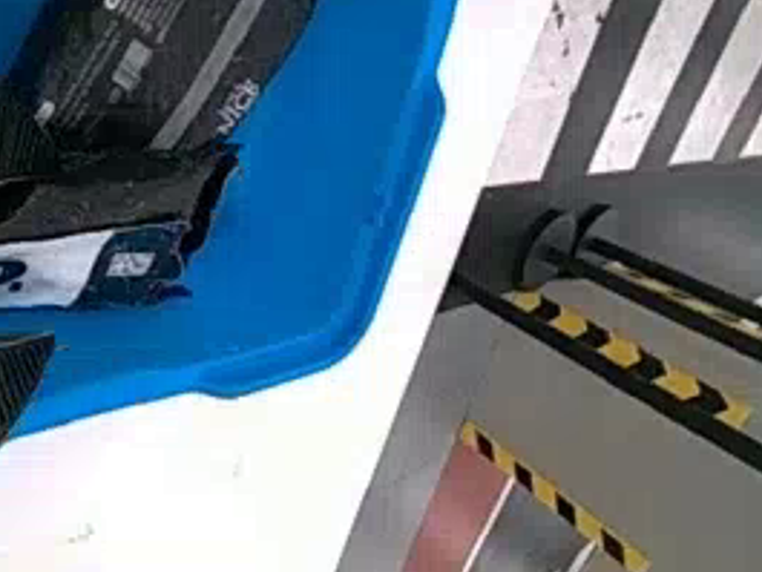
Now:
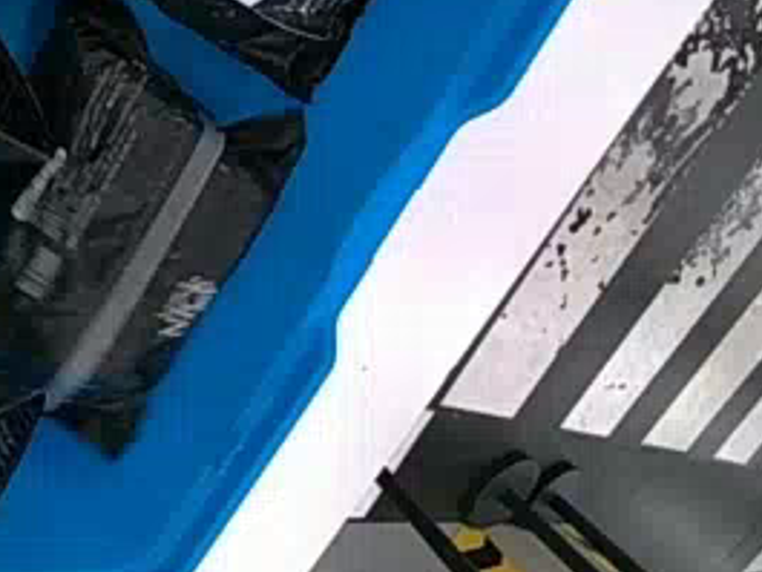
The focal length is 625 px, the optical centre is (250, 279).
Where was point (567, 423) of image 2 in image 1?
[593, 168]
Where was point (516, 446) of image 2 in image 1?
[550, 206]
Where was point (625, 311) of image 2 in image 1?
[628, 37]
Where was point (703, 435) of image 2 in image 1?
[725, 138]
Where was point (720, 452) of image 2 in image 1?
[745, 149]
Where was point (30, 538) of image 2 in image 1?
[249, 327]
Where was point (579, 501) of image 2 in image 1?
[619, 237]
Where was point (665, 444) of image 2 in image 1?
[691, 158]
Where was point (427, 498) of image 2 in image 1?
[485, 277]
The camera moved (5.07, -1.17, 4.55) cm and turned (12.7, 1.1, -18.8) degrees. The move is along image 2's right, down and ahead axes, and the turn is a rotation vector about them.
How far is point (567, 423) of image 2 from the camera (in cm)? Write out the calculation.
Same point in image 1: (593, 168)
Lens distortion: small
Without the rotation = (593, 168) rotated by (-12.7, -1.1, 18.8) degrees = (574, 419)
Parallax in x = 574 - 567 = 7 px, too small to triangulate
Estimated depth: about 223.6 cm
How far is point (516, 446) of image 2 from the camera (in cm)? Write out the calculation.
Same point in image 1: (550, 206)
Lens distortion: small
Without the rotation = (550, 206) rotated by (-12.7, -1.1, 18.8) degrees = (525, 442)
Parallax in x = 525 - 516 = 9 px, too small to triangulate
Estimated depth: about 213.5 cm
